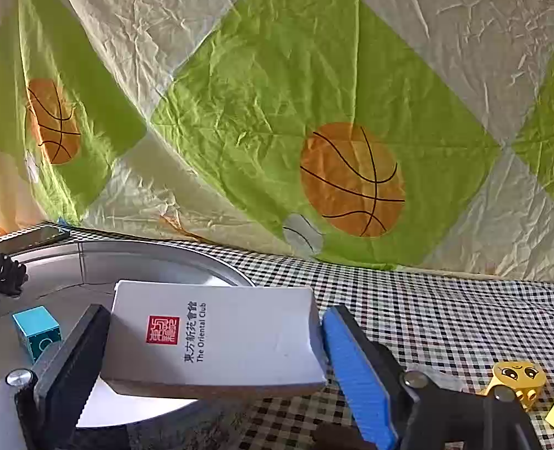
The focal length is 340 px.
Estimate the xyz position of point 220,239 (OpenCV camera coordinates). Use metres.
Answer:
(-0.090, 0.024, 0.537)

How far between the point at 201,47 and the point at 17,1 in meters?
0.47

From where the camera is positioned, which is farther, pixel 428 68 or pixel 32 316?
pixel 428 68

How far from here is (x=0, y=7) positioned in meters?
0.41

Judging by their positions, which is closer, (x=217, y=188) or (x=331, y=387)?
(x=331, y=387)

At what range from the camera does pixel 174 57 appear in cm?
43.8

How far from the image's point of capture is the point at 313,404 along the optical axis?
231 mm

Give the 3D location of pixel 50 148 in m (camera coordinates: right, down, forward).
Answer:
(-0.395, -0.137, 0.491)

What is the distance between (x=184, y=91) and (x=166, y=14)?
131 millimetres

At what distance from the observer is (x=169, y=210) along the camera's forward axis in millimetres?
528

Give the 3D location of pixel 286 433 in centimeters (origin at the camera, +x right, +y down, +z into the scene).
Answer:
(1.3, 14.1, 20.0)

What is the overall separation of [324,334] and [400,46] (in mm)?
429

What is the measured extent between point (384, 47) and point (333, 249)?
30.3 cm

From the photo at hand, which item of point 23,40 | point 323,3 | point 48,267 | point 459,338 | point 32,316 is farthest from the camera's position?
point 23,40

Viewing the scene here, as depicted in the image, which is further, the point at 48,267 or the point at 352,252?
the point at 352,252

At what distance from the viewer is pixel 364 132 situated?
438 mm

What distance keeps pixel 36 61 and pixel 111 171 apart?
27.5cm

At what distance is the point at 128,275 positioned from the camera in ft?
1.16

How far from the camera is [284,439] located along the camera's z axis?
194mm

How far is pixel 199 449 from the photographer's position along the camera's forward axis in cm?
15.5

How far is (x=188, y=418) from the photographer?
0.14 meters

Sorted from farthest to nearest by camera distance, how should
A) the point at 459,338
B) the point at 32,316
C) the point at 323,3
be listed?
the point at 323,3, the point at 459,338, the point at 32,316

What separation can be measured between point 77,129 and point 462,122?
0.61 m
